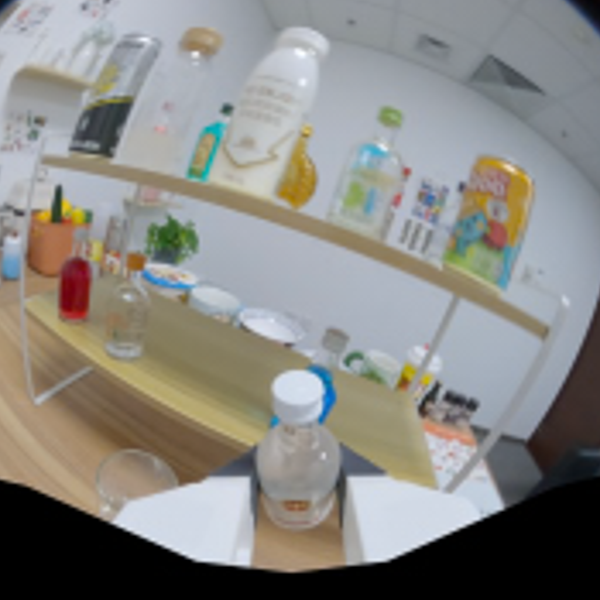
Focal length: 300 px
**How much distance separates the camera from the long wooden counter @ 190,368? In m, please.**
It's about 0.27 metres away.

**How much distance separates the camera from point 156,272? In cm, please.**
Approximately 63 centimetres.

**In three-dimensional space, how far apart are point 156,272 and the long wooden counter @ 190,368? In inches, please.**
Around 17 inches.

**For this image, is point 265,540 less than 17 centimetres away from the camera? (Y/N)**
N.

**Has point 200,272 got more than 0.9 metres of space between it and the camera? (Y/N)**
Y.

